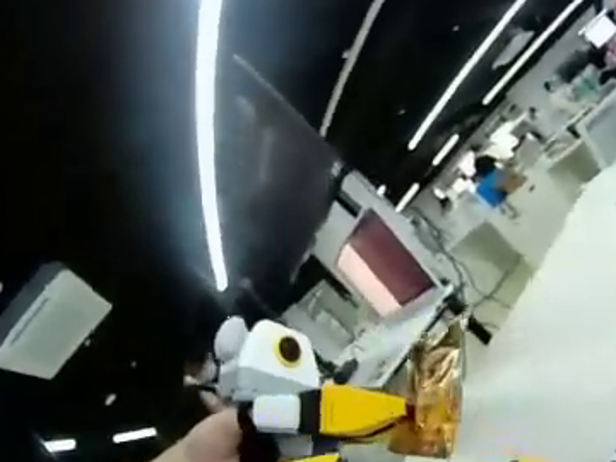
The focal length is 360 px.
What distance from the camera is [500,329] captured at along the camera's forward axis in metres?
0.630

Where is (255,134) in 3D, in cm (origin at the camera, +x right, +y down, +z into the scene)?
(-12.3, -21.3, 78.0)

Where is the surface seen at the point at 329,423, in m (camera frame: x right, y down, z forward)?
(0.007, 0.101, 0.174)

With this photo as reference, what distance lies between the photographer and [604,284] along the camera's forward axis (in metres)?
0.397

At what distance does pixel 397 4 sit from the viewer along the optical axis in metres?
2.829

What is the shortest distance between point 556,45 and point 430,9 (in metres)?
2.367

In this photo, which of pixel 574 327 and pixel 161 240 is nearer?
pixel 574 327

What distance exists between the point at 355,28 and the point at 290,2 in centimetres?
82.9

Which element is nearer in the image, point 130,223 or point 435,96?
point 130,223

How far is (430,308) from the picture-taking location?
68.9cm

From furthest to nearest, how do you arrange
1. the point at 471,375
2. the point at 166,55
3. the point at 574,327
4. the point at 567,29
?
the point at 567,29 → the point at 166,55 → the point at 471,375 → the point at 574,327

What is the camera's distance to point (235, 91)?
29.59 inches

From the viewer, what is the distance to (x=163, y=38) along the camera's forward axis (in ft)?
6.040

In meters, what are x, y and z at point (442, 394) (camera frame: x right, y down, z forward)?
(0.055, 0.070, 0.135)

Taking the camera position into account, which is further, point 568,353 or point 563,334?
point 563,334

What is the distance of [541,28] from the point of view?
151.59 inches

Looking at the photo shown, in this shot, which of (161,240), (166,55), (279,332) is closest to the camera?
(279,332)

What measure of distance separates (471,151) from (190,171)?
12.623 ft

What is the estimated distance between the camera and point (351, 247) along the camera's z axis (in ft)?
2.913

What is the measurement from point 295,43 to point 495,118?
3444 mm

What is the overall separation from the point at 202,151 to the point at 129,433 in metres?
4.111

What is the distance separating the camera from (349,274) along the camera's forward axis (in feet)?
3.196

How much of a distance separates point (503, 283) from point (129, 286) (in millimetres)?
3777
